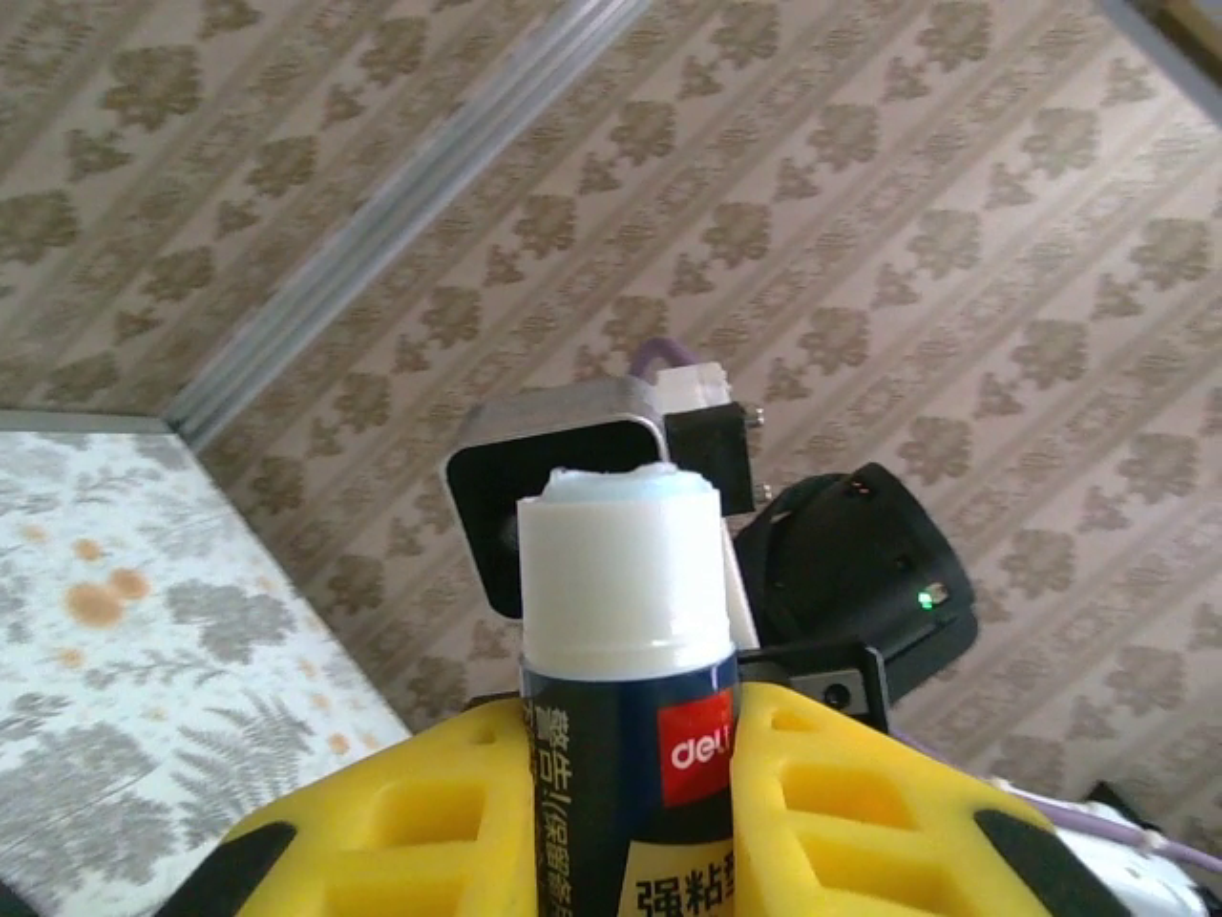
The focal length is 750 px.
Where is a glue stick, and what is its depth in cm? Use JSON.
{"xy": [631, 673], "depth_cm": 7.4}
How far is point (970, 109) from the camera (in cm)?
69.7
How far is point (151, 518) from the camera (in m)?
0.651
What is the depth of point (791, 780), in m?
0.070
